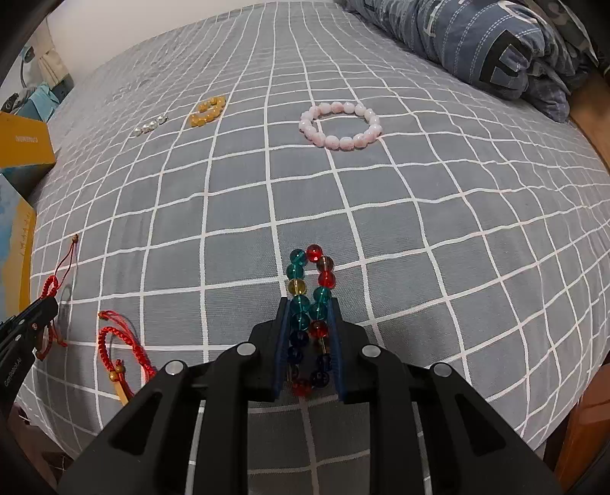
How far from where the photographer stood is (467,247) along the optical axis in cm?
13.7

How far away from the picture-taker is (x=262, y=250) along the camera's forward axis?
14.2 cm

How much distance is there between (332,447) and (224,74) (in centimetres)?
47.9

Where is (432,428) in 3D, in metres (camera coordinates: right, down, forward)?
(0.036, 0.055, 0.048)

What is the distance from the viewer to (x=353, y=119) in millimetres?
198

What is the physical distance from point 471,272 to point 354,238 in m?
0.083

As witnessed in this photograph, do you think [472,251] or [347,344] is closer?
[347,344]

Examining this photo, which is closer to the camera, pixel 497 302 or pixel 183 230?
pixel 497 302

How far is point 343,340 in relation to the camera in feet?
0.266

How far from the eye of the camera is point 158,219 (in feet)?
0.506

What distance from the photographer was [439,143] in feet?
0.592

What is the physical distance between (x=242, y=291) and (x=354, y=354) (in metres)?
0.079

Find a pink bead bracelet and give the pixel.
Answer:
(341, 126)

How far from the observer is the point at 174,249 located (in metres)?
0.143

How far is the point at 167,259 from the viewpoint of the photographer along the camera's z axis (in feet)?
0.458

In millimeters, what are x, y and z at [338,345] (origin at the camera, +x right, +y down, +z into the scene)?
(10, 35, 78)

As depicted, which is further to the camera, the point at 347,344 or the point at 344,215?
the point at 344,215

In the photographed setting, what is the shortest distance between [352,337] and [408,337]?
0.053 m
